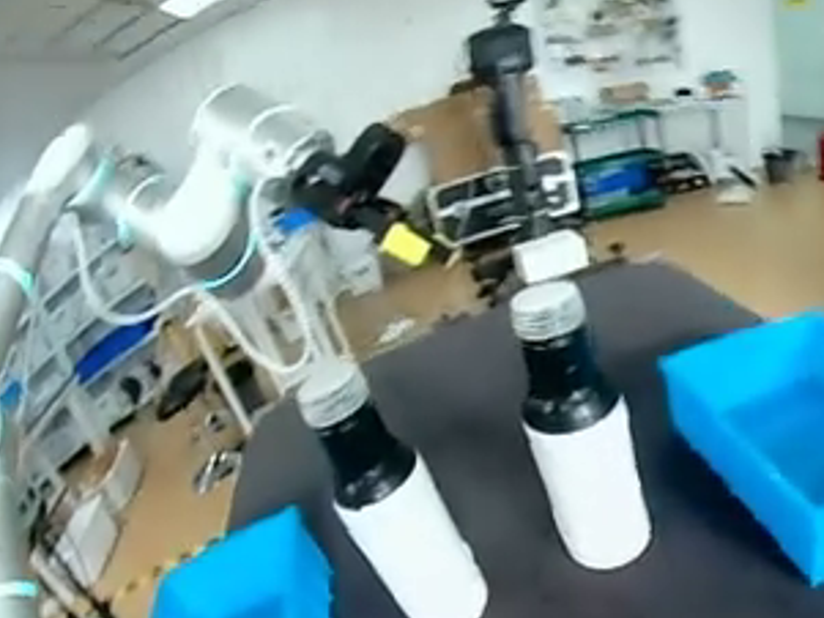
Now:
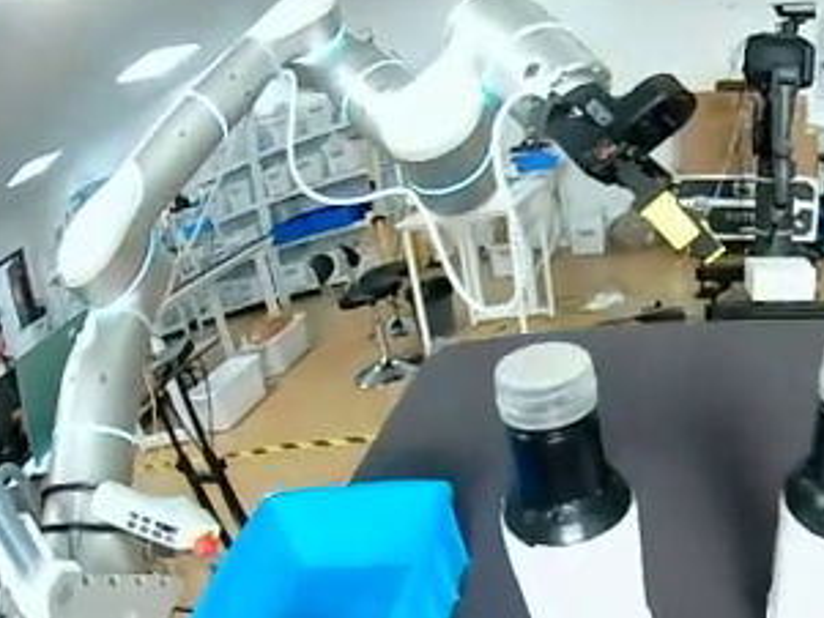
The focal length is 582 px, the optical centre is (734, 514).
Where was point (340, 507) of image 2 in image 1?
[220, 562]
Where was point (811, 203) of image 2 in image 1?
[564, 175]
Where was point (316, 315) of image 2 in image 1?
[139, 437]
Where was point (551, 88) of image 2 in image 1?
[288, 166]
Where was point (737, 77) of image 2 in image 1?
[467, 78]
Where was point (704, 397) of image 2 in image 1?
[482, 378]
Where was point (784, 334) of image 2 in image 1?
hidden
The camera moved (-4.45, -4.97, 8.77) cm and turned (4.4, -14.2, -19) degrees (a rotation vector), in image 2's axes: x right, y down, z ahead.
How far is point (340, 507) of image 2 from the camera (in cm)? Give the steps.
Match in image 1: (220, 562)
Lens distortion: too large to triangulate
Depth by eye ≈ 34.8 cm
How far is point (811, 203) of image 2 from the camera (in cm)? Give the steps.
Match in image 1: (564, 175)
Lens distortion: too large to triangulate
Depth by eye ≈ 323.5 cm
